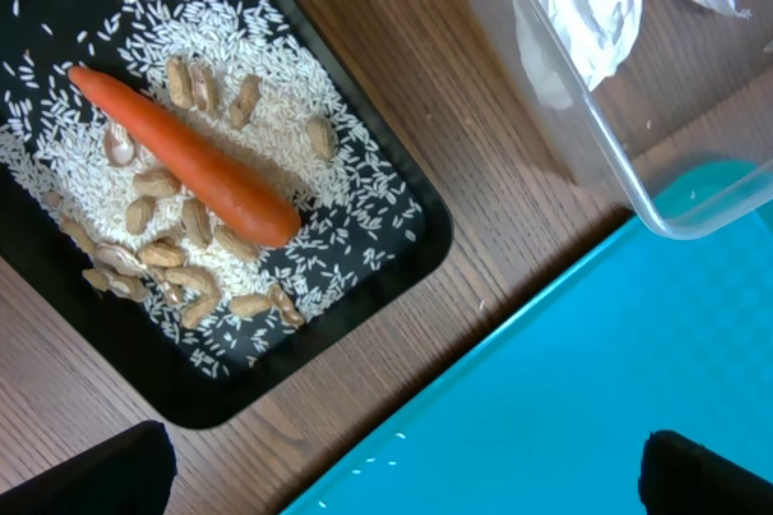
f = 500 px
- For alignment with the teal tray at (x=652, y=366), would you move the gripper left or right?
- Right.
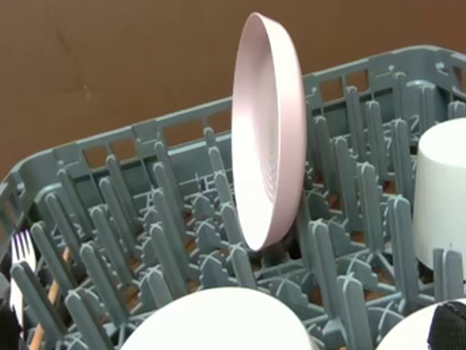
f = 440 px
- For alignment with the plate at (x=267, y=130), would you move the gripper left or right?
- Right.
